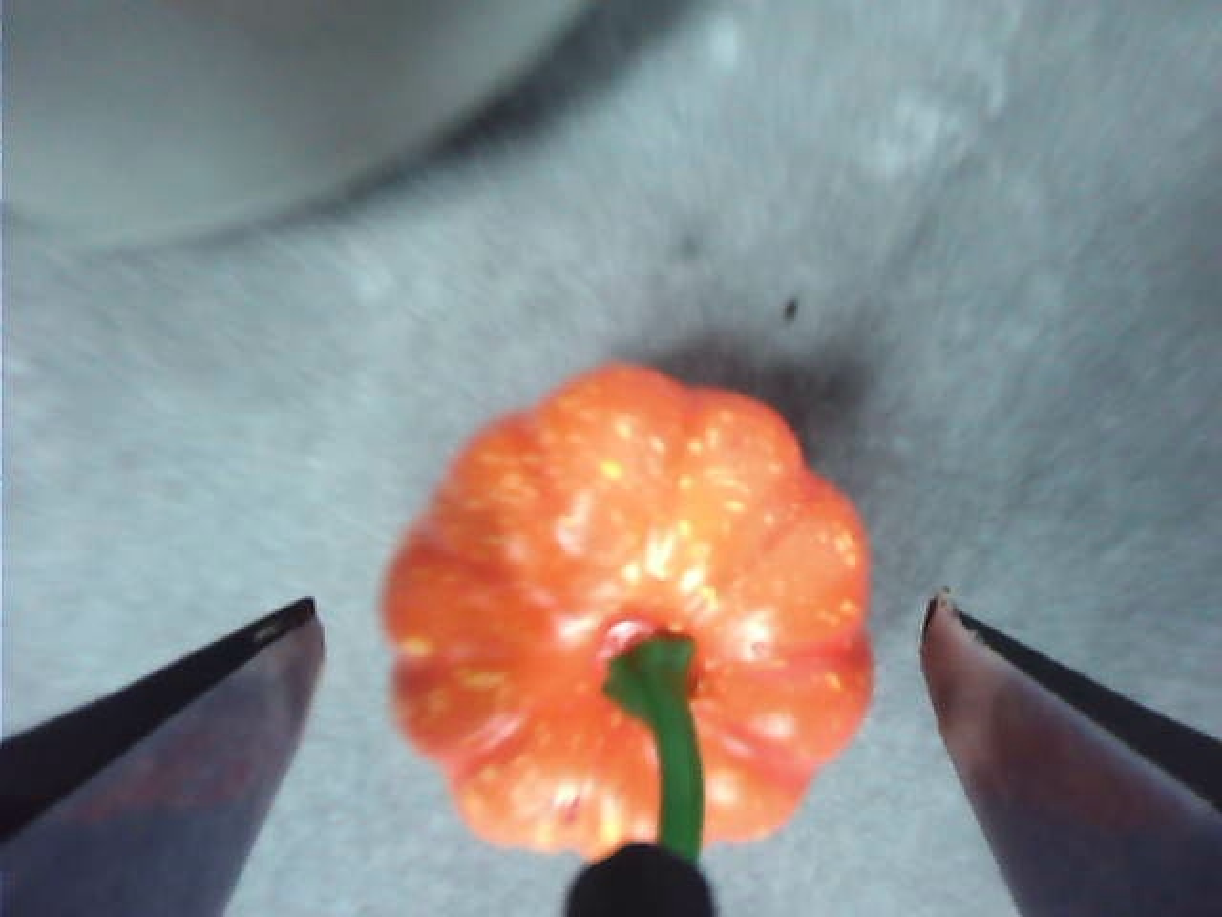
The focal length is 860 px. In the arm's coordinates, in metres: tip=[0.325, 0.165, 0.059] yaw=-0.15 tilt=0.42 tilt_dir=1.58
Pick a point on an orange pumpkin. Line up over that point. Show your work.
Orange pumpkin: pixel (638, 507)
Spot straight below the gripper: (625, 621)
Offset right in the image: about 0.001 m
Offset up in the image: about 0.017 m
Image right, in the arm's axes = (cos(yaw), sin(yaw)) = (cos(-0.15), sin(-0.15)) = (0.989, -0.149)
Image up, in the arm's axes = (-sin(yaw), cos(yaw)) = (0.149, 0.989)
Move = offset right * image right + offset up * image up = 0.001 * (0.989, -0.149) + 0.017 * (0.149, 0.989) = (0.004, 0.017) m
New position = tip + move = (0.325, 0.165) + (0.004, 0.017) = (0.329, 0.182) m
Length of the move = sqrt(0.004^2 + 0.017^2) = 0.017 m
Lined up to begin with (within 0.02 m)? 0.017 < 0.02, so yes
